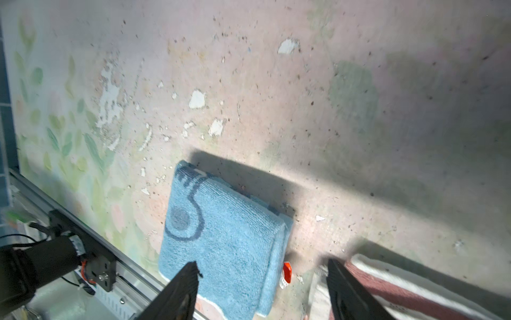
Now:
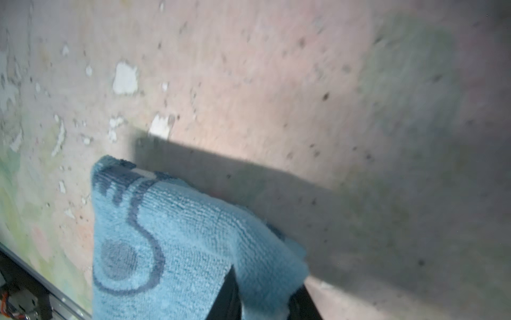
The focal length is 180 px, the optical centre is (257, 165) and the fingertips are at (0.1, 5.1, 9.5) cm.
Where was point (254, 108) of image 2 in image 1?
[274, 111]
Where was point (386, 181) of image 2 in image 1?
[347, 147]
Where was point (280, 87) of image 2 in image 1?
[288, 99]
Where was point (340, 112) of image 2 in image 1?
[320, 111]
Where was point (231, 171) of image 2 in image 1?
[260, 150]
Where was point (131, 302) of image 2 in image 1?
[184, 246]
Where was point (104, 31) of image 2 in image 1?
[187, 73]
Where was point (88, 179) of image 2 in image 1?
[172, 170]
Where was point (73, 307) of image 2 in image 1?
[135, 269]
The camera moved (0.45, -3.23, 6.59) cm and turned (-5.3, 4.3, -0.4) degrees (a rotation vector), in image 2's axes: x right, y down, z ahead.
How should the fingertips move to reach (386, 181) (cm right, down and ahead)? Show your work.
Same point in image 1: (347, 147)
Lens distortion: small
Corrected for the turn = (347, 147) rotated by (5.3, -4.3, 0.4) degrees = (332, 131)
Shift in x = 332 − 386 = -54 px
Pixels from centre = 332 − 257 = 75 px
Depth = (focal length × move right − pixels from centre × move ahead) ÷ shift = (180 × 0.45 − 75 × 6.59) ÷ (-54) = (81 − 494.25) ÷ (-54) = -413.25 ÷ (-54) = 7.7 cm
Right of the camera = (x − centre x) × depth ÷ focal length = (386 − 257) × 7.7 ÷ 180 = 5.5 cm
Down from the camera = (y − centre y) × depth ÷ focal length = (181 − 165) × 7.7 ÷ 180 = 0.7 cm
From the fingertips = (right, down, depth) − fingertips = (5.5, 0.7, 7.7) − (0.1, 5.1, 9.5) = (5.4, -4.4, -1.8) cm
If I closed now, would that point be between the fingertips? no
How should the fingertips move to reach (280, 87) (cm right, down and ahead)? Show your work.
Same point in image 1: (288, 99)
Lens distortion: small
Corrected for the turn = (288, 99) rotated by (5.3, -4.3, 0.4) degrees = (276, 80)
Shift in y = 80 − 87 = -7 px, too small to triangulate
Estimated depth ≈ 8.2 cm
Right of the camera ≈ 1.1 cm
Down from the camera ≈ -3.3 cm
From the fingertips = (right, down, depth) − fingertips = (1.1, -3.3, 8.2) − (0.1, 5.1, 9.5) = (1.0, -8.4, -1.3) cm
If I closed now, would that point be between the fingertips? no
